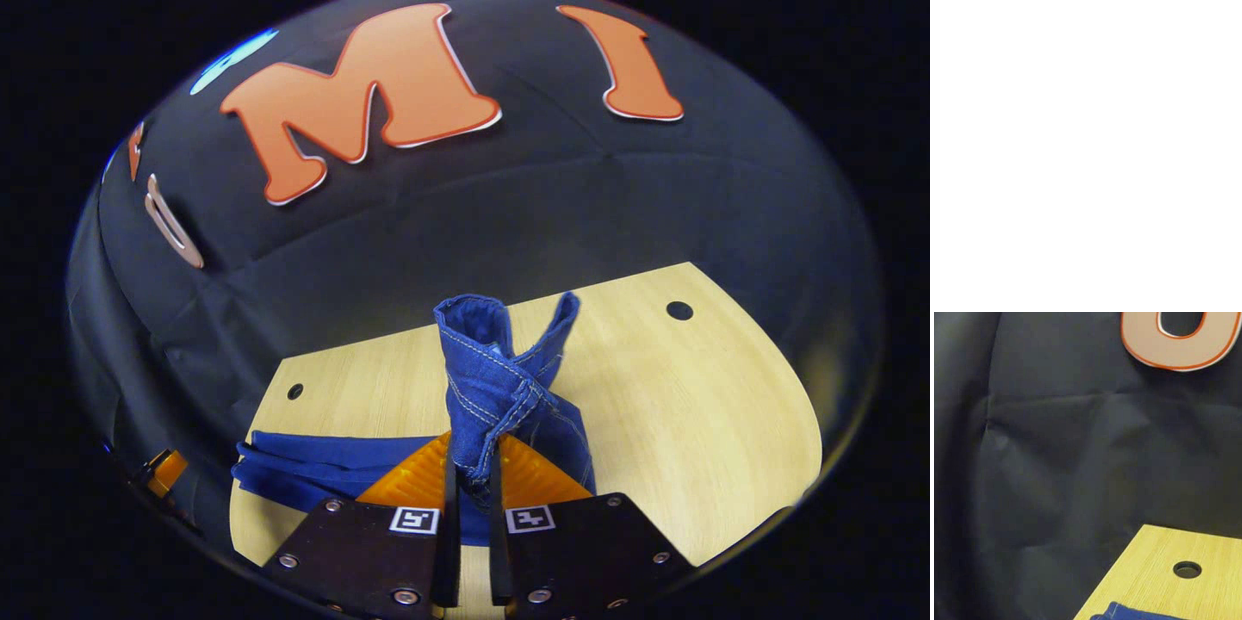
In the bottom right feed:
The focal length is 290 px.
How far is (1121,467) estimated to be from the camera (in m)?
0.500

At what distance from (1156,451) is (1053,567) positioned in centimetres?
43.1

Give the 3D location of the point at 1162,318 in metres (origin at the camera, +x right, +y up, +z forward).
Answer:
(0.079, 0.251, 0.371)

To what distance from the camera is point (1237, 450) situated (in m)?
0.381

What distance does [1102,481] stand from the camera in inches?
20.85

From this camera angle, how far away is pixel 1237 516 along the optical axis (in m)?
0.419

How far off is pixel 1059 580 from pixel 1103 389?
0.521 m

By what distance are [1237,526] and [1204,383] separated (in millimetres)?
279

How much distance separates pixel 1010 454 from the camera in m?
0.611

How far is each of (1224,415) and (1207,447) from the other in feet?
0.214

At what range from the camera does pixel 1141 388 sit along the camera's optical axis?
0.432 metres

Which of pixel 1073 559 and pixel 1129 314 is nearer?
pixel 1129 314

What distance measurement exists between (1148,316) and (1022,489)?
0.452 meters

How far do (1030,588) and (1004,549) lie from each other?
142mm

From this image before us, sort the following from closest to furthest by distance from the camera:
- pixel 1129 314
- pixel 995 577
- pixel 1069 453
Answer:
pixel 1129 314
pixel 1069 453
pixel 995 577

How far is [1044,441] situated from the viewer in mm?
557

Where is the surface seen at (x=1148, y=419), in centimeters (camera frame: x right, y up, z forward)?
(9.2, 8.4, 44.6)

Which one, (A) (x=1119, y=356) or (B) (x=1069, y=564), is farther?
(B) (x=1069, y=564)

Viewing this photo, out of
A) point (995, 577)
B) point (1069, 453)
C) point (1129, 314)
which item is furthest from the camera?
point (995, 577)

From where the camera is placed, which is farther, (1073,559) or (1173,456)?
(1073,559)

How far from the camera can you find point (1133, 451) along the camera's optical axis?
18.88 inches

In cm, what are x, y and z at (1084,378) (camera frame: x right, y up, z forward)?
(-1.8, 16.7, 47.7)

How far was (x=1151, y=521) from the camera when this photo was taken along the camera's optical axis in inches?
19.92
